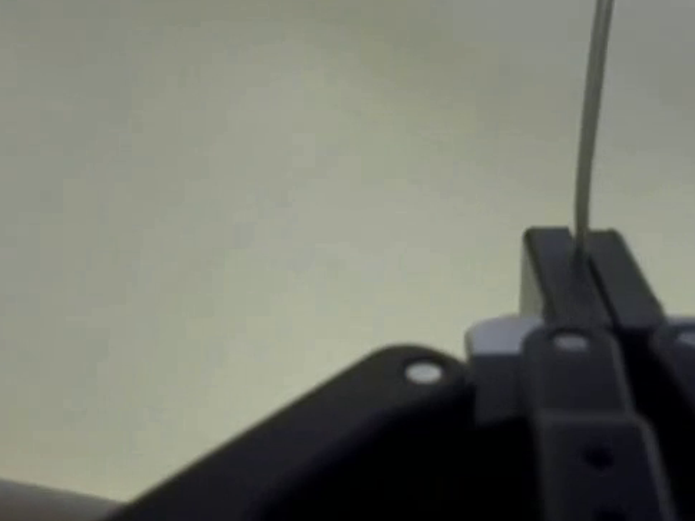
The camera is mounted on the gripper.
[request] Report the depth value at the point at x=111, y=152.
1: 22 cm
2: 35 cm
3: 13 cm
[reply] 1
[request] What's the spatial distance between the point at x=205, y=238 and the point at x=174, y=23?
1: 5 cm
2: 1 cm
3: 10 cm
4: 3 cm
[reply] 1
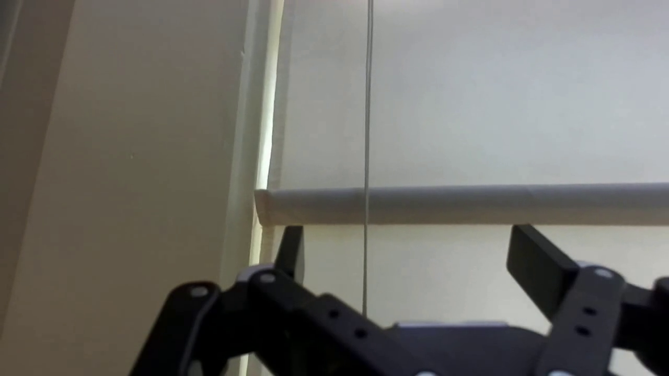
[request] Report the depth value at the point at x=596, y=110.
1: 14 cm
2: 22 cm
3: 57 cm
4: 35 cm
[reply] 2
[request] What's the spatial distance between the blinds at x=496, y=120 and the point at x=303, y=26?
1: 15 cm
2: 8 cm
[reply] 1
